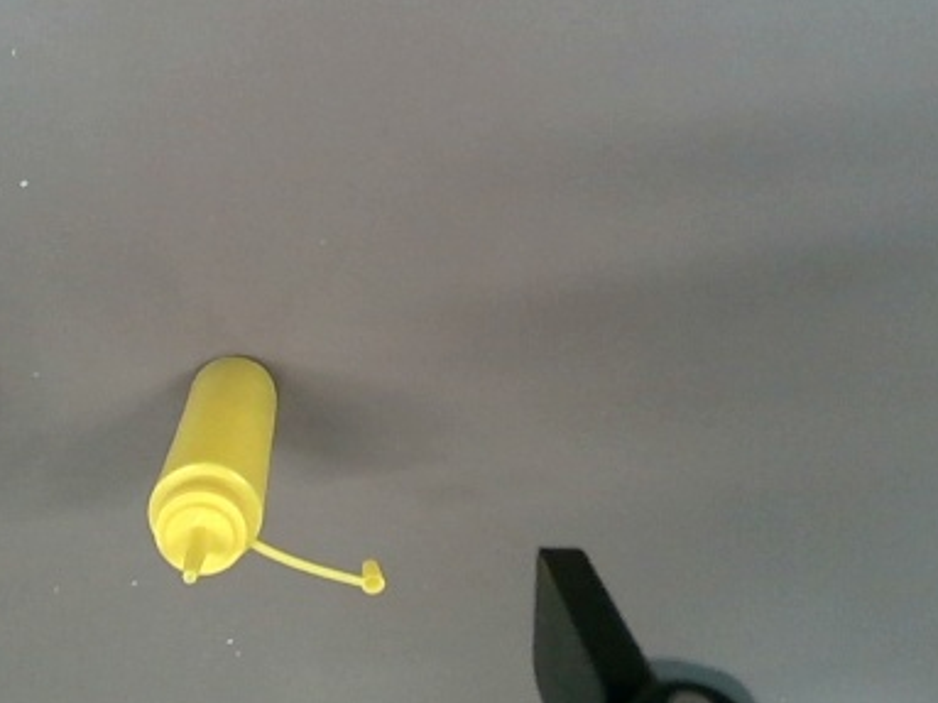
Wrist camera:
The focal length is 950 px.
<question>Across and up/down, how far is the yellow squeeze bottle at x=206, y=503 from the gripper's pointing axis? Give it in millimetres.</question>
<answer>left: 37, down: 80</answer>
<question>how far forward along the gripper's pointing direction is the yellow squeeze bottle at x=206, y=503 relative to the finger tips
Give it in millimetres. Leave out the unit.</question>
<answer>211</answer>
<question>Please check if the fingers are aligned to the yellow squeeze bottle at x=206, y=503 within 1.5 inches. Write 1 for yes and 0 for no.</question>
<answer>0</answer>
